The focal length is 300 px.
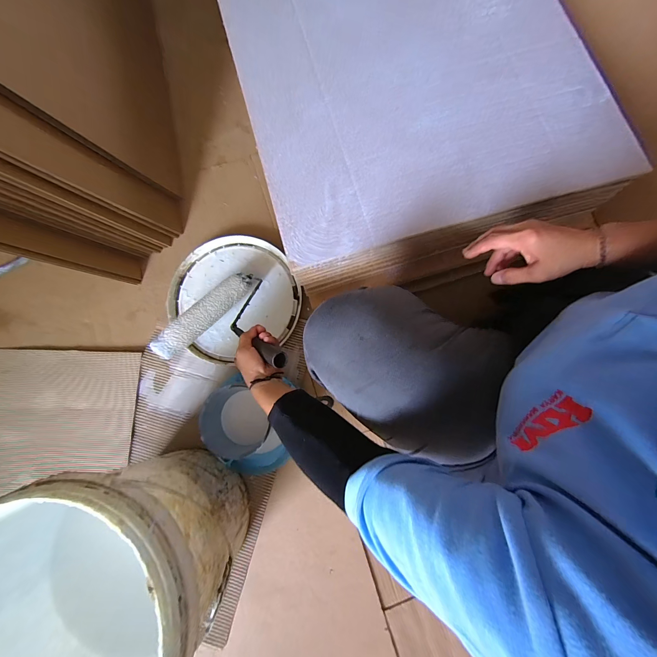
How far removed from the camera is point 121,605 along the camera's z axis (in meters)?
0.494

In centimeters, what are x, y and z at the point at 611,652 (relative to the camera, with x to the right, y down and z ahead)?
(11.2, 12.8, 11.7)

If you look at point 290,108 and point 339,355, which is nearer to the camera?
point 339,355

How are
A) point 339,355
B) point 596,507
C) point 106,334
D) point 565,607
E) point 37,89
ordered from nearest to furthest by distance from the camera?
1. point 565,607
2. point 596,507
3. point 339,355
4. point 106,334
5. point 37,89

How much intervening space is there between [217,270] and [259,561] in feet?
2.138

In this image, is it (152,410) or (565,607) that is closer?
(565,607)

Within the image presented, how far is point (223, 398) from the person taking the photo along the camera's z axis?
1.986ft

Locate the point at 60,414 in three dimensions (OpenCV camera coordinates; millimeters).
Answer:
(-608, 195, 675)

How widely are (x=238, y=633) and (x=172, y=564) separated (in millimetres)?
443

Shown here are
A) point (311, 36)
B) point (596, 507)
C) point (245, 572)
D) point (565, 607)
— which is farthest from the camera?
point (245, 572)

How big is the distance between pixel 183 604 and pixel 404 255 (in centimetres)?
59.5

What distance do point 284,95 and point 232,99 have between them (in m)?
0.384

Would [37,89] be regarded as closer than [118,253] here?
No

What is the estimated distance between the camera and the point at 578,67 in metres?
0.539

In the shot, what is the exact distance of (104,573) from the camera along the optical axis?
1.678ft

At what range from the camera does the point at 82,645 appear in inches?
17.40

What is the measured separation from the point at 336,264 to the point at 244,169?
462 millimetres

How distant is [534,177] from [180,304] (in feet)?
2.494

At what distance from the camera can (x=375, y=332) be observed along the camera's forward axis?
30.5 centimetres

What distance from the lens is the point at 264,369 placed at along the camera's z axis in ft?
1.512

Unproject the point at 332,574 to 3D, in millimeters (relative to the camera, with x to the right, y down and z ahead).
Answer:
(8, 510, 618)

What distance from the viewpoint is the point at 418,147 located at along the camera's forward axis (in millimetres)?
520

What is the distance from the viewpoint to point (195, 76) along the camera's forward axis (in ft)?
2.614
